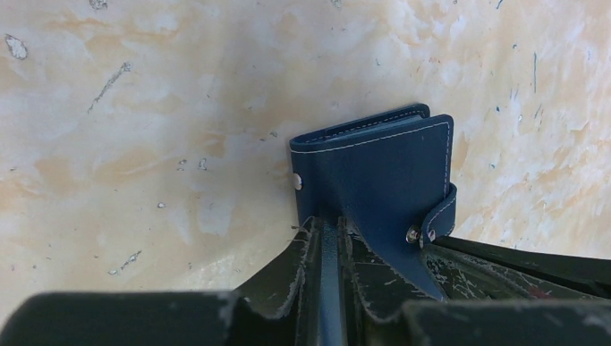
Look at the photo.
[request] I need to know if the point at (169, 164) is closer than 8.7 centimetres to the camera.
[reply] no
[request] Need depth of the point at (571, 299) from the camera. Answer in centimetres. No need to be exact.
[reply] Approximately 11 centimetres.
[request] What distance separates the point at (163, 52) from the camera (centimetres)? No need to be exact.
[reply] Depth: 12 centimetres.
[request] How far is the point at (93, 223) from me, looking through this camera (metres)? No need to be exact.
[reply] It's roughly 0.12 metres from the lens.
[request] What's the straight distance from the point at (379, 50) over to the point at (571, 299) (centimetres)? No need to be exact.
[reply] Just about 11 centimetres.
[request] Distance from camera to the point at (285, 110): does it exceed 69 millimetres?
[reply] yes
